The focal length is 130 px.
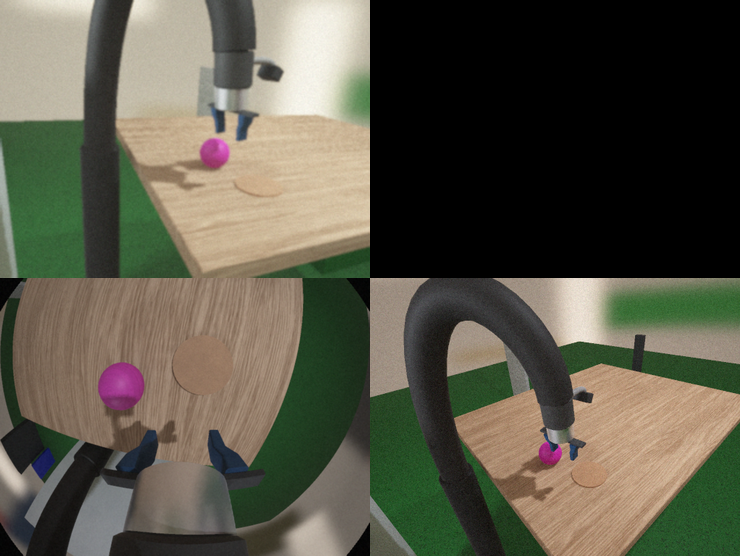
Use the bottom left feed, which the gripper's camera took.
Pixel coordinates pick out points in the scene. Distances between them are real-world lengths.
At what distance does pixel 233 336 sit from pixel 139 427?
221mm

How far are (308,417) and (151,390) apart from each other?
2.09m

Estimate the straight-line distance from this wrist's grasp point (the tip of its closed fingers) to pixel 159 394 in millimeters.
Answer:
107

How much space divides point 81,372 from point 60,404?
0.11 m

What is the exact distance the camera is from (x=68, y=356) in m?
0.17

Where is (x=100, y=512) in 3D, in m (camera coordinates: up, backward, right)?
(-0.387, -0.359, -0.340)

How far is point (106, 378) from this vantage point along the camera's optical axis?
132mm

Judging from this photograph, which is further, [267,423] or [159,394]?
[267,423]

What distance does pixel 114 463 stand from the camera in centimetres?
61.5

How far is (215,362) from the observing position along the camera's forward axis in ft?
0.59

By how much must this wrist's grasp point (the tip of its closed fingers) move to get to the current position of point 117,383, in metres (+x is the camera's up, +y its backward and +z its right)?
(0.058, -0.010, -0.075)

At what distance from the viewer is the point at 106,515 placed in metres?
0.36

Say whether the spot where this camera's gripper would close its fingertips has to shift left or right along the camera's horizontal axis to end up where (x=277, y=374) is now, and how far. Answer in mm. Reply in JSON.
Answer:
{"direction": "right", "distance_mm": 169}

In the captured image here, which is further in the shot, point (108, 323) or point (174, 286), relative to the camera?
point (108, 323)

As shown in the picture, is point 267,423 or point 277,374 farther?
point 267,423

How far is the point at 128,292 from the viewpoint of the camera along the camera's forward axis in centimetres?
12.7

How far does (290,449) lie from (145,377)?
2.22 meters

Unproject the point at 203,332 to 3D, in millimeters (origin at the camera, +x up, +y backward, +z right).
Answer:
(122, -164, 27)

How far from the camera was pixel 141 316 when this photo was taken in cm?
15.0

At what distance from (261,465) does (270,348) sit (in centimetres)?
194.7

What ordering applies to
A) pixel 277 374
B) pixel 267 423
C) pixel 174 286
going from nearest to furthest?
pixel 174 286 → pixel 277 374 → pixel 267 423

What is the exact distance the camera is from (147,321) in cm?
15.4

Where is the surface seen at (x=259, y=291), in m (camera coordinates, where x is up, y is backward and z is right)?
(0.208, -0.123, 0.123)

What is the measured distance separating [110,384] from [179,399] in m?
0.11

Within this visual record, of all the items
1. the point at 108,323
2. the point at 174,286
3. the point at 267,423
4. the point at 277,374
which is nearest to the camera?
the point at 174,286

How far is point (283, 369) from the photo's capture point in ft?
0.60
